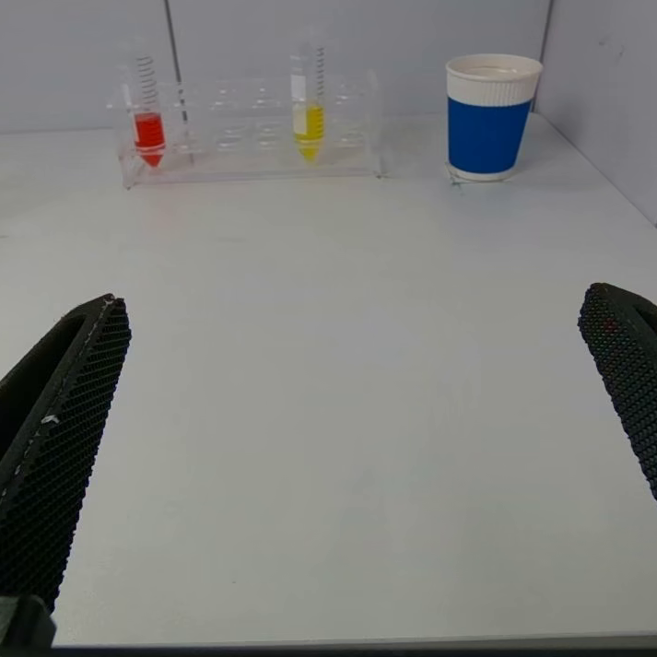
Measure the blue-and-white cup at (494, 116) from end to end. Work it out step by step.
Physical size ≈ 11.0 cm
Edge pixels: (494, 54), (494, 180)
Apparent size = 180 - 54 = 126 px
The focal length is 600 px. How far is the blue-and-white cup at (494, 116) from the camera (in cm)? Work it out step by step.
Depth = focal length · physical size / apparent size = 600 · 11.0 / 126 = 52.4 cm
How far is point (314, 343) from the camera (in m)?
0.356
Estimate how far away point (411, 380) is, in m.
0.327
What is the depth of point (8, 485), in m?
0.078
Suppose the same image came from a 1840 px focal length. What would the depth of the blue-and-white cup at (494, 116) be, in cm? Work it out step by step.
Depth = focal length · physical size / apparent size = 1840 · 11.0 / 126 = 160.6 cm
